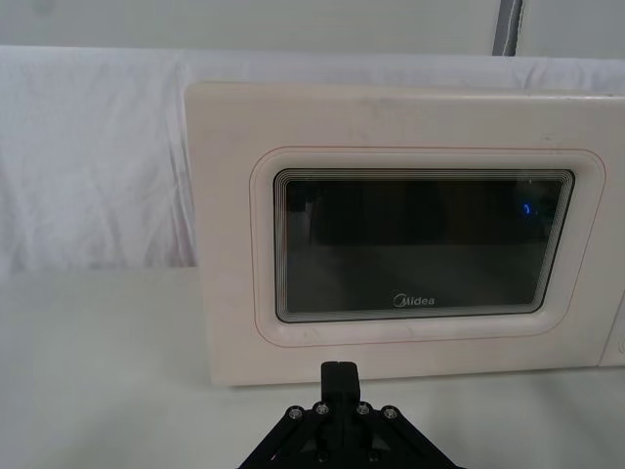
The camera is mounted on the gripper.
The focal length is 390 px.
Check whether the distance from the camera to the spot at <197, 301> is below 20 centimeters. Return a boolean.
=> False
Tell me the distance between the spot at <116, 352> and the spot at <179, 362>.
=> Around 70 millimeters, point to point.
